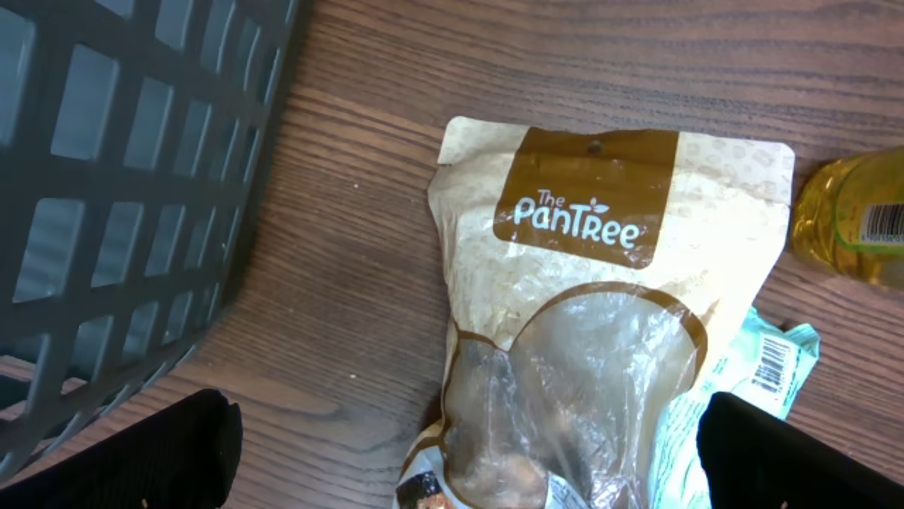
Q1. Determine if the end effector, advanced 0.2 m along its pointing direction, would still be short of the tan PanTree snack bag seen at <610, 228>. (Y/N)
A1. N.

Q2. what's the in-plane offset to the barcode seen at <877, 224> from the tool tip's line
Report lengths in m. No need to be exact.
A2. I'd say 0.17 m to the right and 0.00 m up.

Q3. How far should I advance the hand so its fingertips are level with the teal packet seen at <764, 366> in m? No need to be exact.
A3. The teal packet seen at <764, 366>: 0.10 m.

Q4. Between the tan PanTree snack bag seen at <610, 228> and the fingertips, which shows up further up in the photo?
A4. In the photo, the tan PanTree snack bag seen at <610, 228> appears further up.

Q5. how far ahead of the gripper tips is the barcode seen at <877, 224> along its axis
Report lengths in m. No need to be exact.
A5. I'd say 0.10 m.

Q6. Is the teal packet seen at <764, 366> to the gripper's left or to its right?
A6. I'm going with right.

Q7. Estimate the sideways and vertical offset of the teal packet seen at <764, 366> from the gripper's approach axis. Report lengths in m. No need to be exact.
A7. In the tool frame, pointing the fingers straight at the teal packet seen at <764, 366> calls for a shift of 0.15 m to the right and 0.07 m down.

